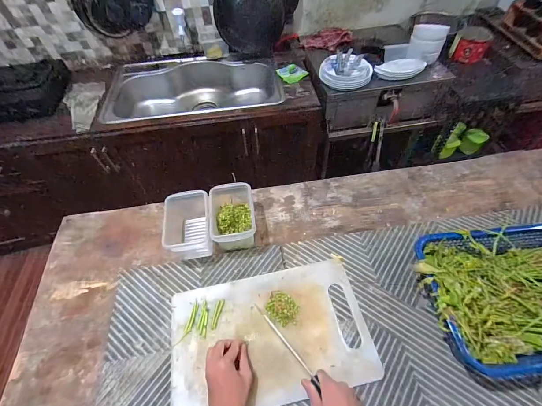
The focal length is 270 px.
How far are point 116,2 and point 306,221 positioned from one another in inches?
54.76

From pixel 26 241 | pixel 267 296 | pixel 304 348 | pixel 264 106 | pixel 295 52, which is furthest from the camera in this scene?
pixel 26 241

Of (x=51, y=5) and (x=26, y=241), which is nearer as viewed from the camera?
(x=51, y=5)

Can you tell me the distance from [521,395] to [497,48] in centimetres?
150.6

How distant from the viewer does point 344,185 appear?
79.5cm

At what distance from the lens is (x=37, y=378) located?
1.836 ft

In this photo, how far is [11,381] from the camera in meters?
0.556

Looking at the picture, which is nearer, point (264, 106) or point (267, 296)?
point (267, 296)

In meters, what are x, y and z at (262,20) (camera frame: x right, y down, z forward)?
(-0.041, -0.859, 1.296)

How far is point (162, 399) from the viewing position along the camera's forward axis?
51.6 cm

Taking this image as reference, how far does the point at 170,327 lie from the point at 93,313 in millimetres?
195

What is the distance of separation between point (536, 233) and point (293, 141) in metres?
0.919

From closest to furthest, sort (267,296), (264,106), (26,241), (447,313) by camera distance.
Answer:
(447,313) → (267,296) → (264,106) → (26,241)

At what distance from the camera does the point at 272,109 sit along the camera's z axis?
48.55 inches

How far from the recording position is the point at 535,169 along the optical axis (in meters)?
0.778

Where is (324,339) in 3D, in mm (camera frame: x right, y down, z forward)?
(109, 277, 556)

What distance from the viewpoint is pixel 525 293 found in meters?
0.539

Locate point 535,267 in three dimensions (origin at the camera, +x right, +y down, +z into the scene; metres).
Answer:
(0.549, 0.134, 0.572)

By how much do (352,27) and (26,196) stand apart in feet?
6.411

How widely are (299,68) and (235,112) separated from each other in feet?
1.324

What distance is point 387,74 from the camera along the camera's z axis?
1.221 m

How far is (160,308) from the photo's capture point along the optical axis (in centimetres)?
61.4

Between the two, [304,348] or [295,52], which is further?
[295,52]
